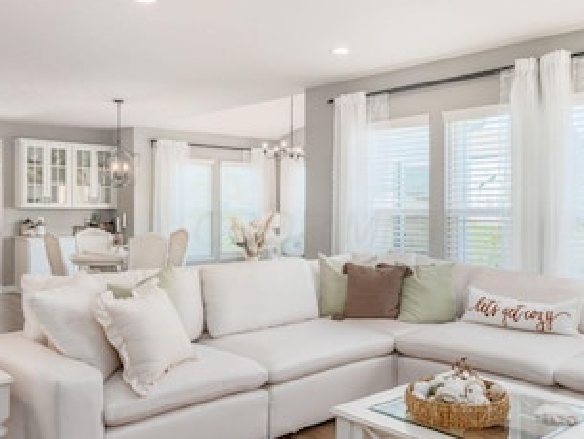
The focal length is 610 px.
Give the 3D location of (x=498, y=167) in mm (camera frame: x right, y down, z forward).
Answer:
(1639, -407, 4752)

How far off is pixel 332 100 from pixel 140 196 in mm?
4540

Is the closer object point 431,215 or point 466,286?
point 466,286

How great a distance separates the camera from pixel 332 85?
6061 millimetres

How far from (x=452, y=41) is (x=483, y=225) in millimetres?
1469

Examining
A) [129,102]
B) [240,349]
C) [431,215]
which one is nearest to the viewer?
[240,349]

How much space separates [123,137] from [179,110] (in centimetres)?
215

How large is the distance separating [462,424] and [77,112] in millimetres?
7121

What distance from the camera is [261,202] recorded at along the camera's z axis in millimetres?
11150

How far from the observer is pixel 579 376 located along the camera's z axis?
3000mm

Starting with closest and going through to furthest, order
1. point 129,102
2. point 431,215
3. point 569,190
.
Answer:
point 569,190, point 431,215, point 129,102

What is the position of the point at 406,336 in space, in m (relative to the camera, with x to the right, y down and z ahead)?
(0.74, 0.74, 3.84)

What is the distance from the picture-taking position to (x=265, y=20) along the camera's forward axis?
4.12 meters

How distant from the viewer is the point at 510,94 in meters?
4.57

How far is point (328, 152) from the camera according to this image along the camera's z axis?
6.08m

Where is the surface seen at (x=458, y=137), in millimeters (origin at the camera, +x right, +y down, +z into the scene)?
(1394, -685, 5027)

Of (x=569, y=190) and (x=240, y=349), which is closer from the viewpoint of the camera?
(x=240, y=349)

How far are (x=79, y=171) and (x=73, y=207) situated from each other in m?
0.57

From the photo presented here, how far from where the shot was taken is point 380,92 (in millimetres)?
5586

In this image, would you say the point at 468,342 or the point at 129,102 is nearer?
the point at 468,342

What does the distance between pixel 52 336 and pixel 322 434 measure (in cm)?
156

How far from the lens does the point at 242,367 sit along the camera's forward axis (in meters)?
3.12

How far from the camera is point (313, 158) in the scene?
6227mm
